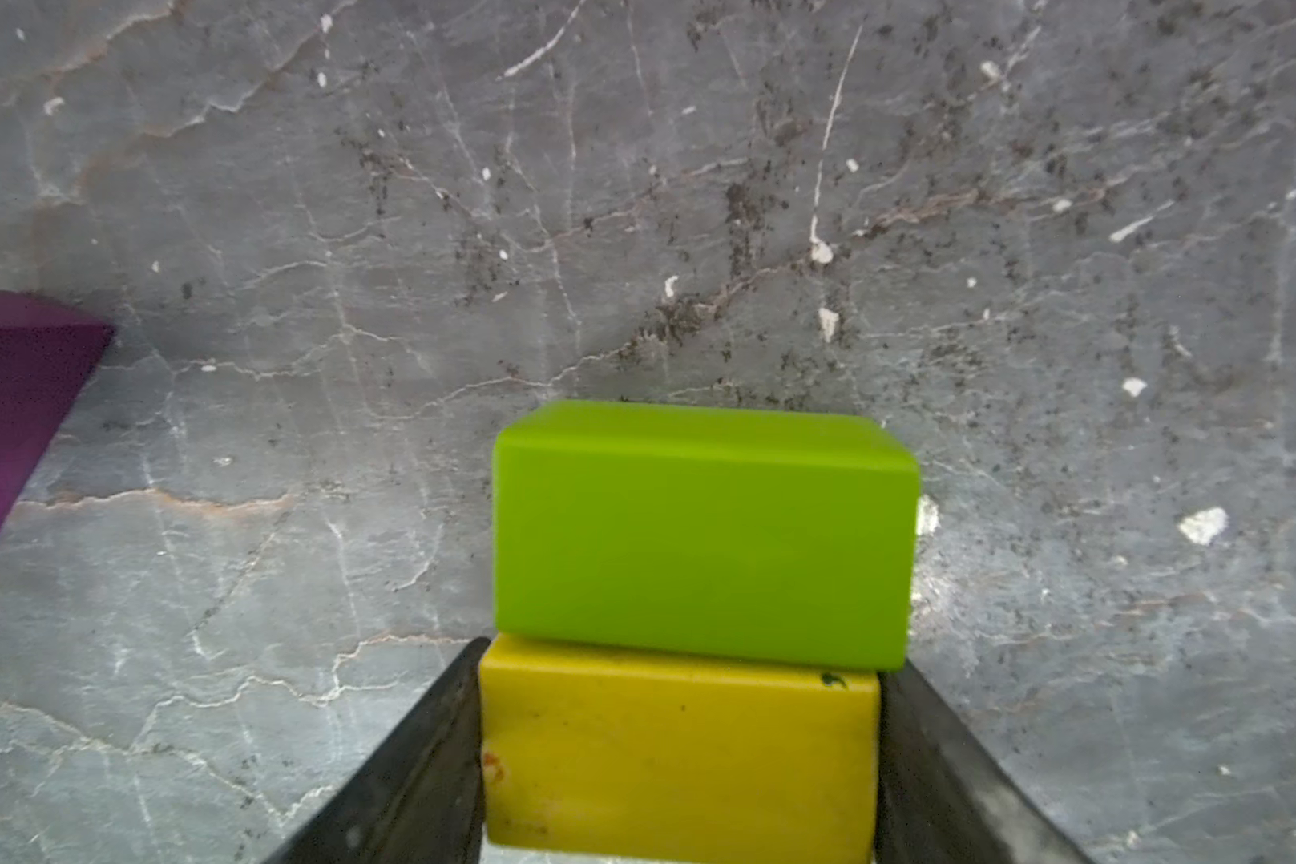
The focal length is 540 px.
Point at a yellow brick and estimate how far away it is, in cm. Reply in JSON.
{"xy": [680, 750], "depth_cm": 7.5}
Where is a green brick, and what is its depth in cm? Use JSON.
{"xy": [704, 535], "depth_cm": 7.4}
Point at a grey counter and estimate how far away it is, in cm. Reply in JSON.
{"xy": [742, 161], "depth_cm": 9.8}
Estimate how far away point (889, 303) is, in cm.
9.8
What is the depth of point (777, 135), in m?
0.097
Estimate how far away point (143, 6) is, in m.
0.105
